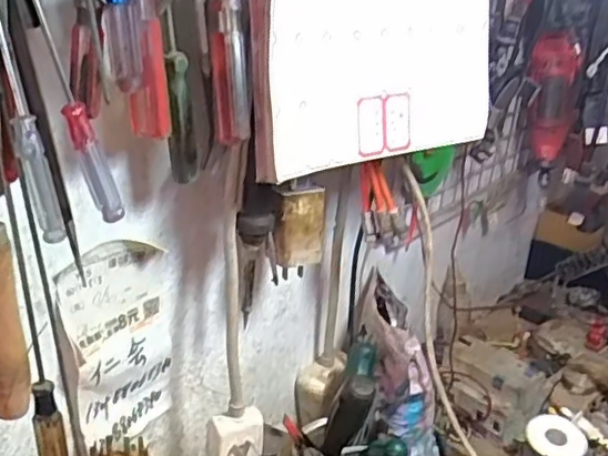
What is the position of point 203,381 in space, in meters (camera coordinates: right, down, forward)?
(-0.081, 0.123, 0.534)

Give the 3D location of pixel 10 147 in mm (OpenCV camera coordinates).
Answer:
(-124, -34, 283)

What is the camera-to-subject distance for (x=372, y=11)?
44.5 centimetres

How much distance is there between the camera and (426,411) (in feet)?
2.09

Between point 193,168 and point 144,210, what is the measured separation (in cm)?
5.2

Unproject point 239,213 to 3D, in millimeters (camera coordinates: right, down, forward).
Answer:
(-43, -9, 445)

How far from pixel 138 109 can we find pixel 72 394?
0.19 metres

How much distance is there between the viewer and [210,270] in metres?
0.50

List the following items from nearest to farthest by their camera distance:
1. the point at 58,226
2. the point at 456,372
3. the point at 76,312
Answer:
the point at 58,226, the point at 76,312, the point at 456,372

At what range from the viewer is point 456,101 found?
501 millimetres

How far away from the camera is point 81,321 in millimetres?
415

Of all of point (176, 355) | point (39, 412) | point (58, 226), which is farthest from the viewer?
point (176, 355)

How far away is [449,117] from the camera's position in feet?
1.63

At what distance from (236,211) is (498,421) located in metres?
0.39

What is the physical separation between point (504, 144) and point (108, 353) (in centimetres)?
58.5

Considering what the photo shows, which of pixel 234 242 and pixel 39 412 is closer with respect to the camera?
pixel 39 412

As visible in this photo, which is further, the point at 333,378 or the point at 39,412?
the point at 333,378

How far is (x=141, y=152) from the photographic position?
406 mm

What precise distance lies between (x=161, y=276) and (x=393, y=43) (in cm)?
22.2

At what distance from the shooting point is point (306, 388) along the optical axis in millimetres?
638

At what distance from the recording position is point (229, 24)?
36.9 cm

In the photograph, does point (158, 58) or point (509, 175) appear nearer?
point (158, 58)

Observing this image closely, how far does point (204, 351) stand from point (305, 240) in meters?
0.13
